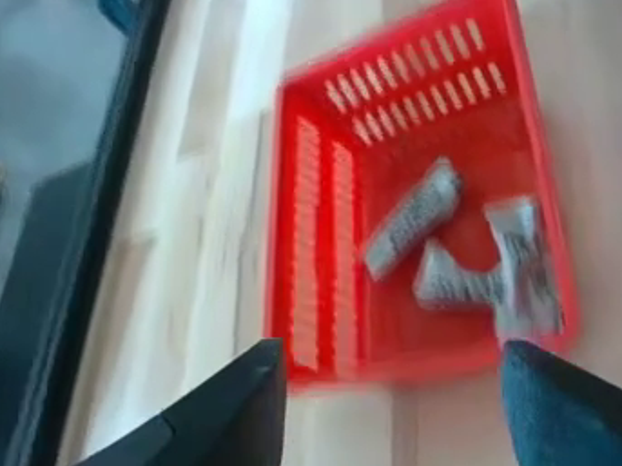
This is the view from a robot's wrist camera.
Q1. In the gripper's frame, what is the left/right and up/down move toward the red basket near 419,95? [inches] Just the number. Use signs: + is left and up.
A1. (-1.0, 1.4)

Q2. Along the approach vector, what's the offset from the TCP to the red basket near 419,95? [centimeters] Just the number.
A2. 18.6

